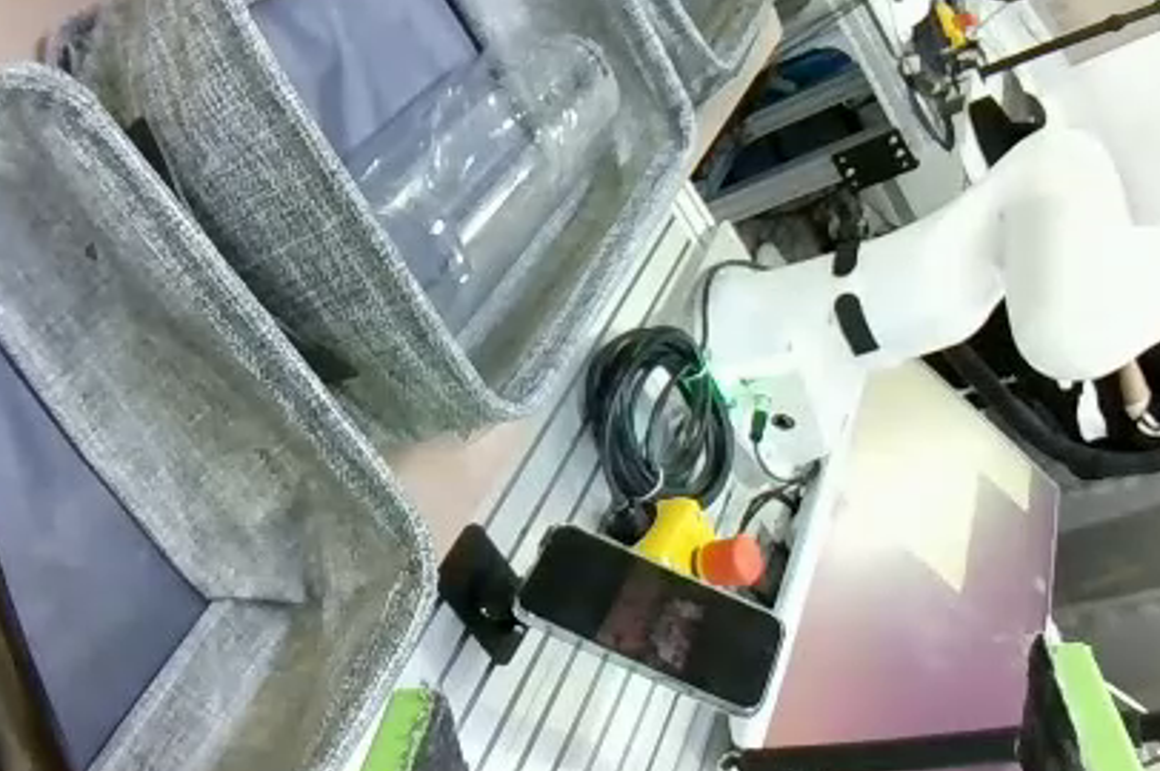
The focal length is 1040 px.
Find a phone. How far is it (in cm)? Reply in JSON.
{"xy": [655, 612], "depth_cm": 62.0}
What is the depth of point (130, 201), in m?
0.297
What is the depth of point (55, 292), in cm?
33.1
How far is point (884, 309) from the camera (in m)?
0.835
